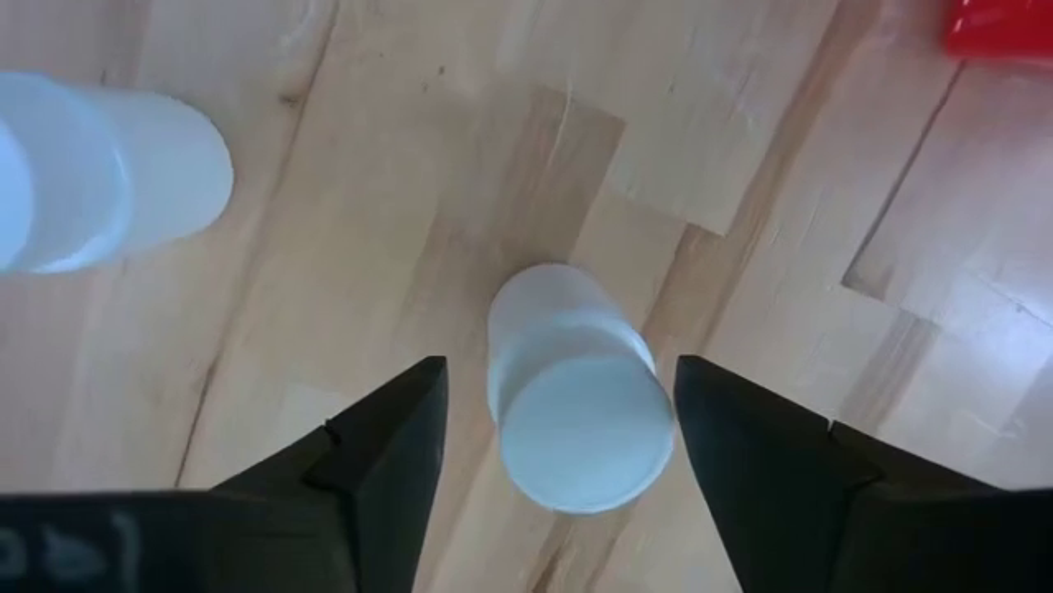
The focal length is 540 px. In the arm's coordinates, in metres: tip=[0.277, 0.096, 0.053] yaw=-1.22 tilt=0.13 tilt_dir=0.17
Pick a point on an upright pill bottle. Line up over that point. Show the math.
Upright pill bottle: at (575, 396)
Spot straight below the gripper: (576, 384)
Gap right in the picture ≈ -0.001 m
Gap up in the picture ≈ 0.000 m
Picture right, in the arm's axes = (cos(yaw), sin(yaw)) = (cos(-1.22), sin(-1.22)) = (0.344, -0.939)
Picture up, in the arm's axes = (-sin(yaw), cos(yaw)) = (0.939, 0.344)
Move = gap right × picture right + gap up × picture up = -0.001 × (0.344, -0.939) + 0.000 × (0.939, 0.344) = (0.000, 0.001) m
Goal = tip + move = (0.277, 0.096) + (0.000, 0.001) = (0.277, 0.097) m
Distance to move = √(0.000² + 0.001²) = 0.001 m
Lined up before the move (within 0.02 m)? 0.001 < 0.02, so yes
